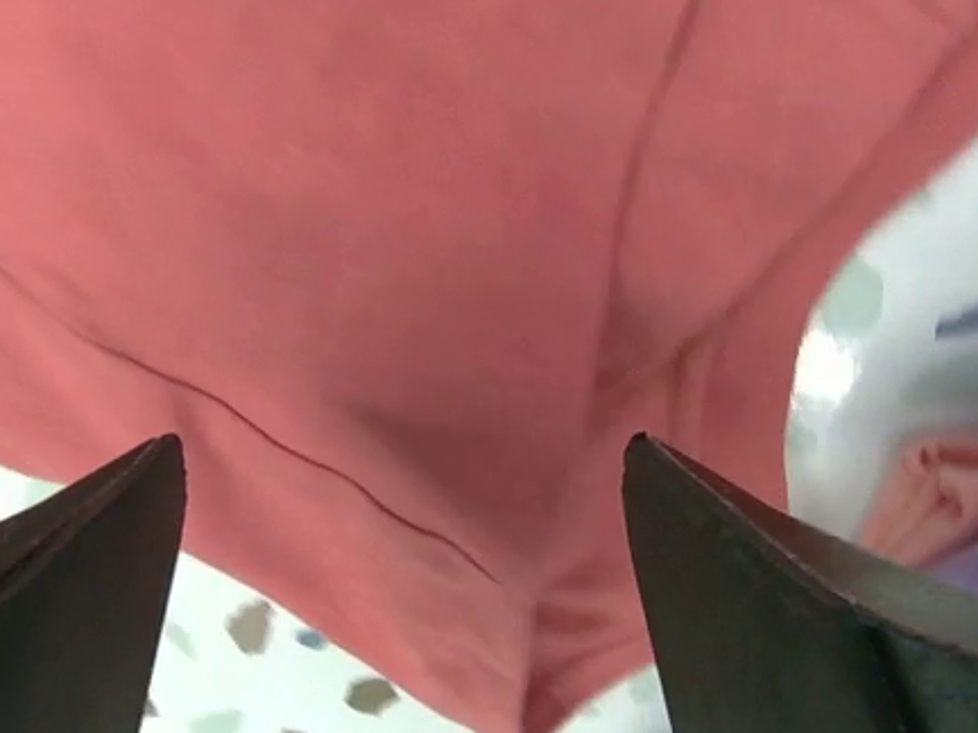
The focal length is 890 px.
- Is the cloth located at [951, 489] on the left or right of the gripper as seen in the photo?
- right
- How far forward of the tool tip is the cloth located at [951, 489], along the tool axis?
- 1.0 centimetres
